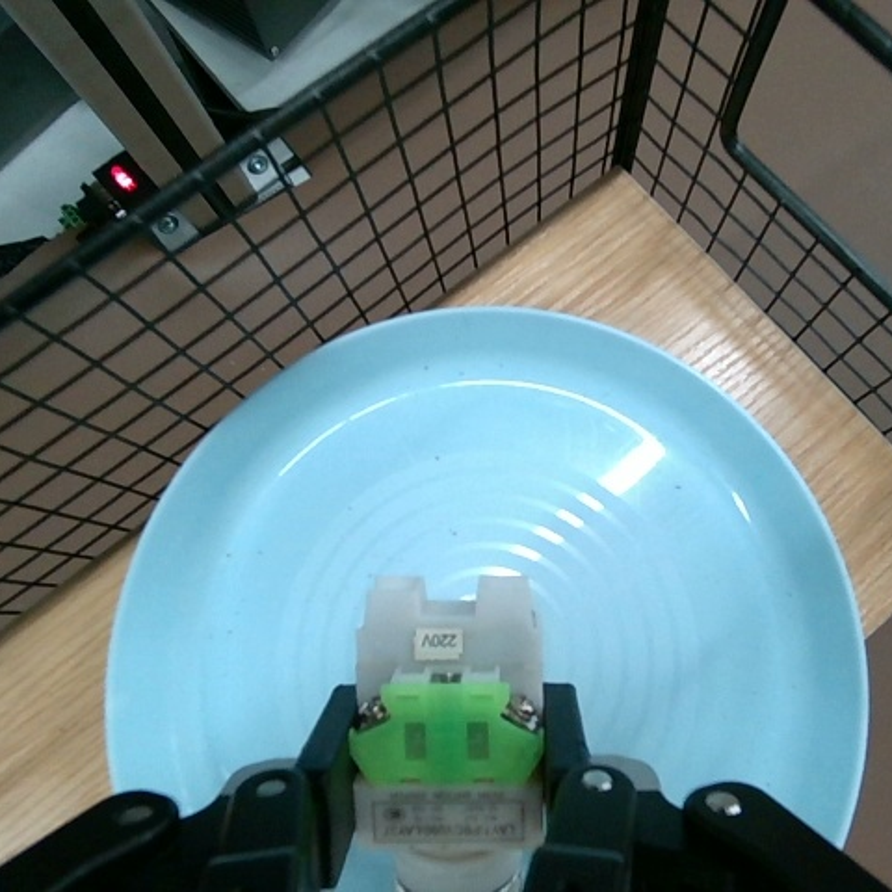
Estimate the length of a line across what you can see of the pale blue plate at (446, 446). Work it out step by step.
Physical size ≈ 17.9 cm
Opposite edges: (138, 550), (847, 584)
Size in pixels = √((847 - 138)² + (584 - 550)²) = 710 px
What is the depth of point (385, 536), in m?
0.201
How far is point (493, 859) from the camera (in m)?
0.143
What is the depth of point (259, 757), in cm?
18.6
